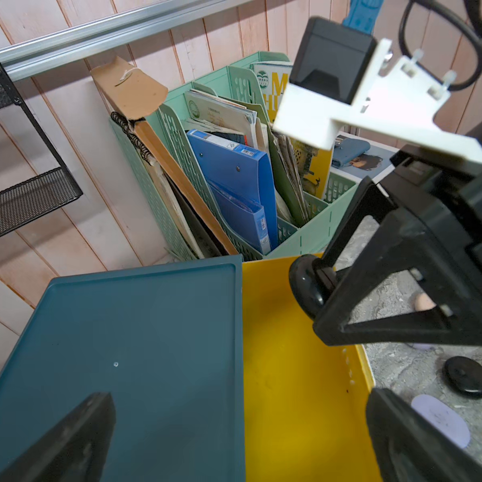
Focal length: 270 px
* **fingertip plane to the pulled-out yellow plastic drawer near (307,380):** 10 cm
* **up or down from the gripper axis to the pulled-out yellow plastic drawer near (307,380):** Down
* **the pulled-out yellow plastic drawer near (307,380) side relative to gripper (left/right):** Right
